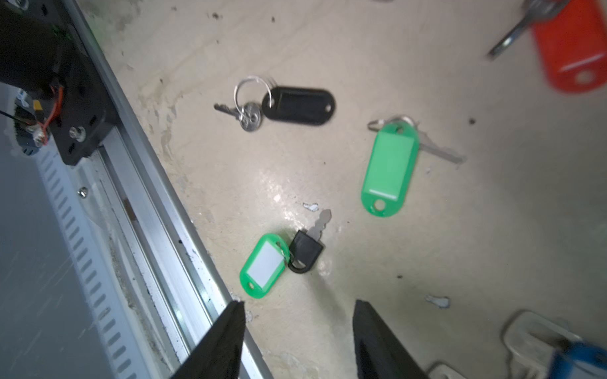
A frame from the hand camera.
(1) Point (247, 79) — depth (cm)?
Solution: 15.7 cm
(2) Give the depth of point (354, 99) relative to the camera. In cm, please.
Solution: 13.3 cm
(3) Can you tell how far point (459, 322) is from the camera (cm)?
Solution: 11.3 cm
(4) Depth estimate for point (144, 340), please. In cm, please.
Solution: 17.0 cm
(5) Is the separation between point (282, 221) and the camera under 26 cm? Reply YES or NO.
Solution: YES
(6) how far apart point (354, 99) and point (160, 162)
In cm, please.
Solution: 16.1 cm
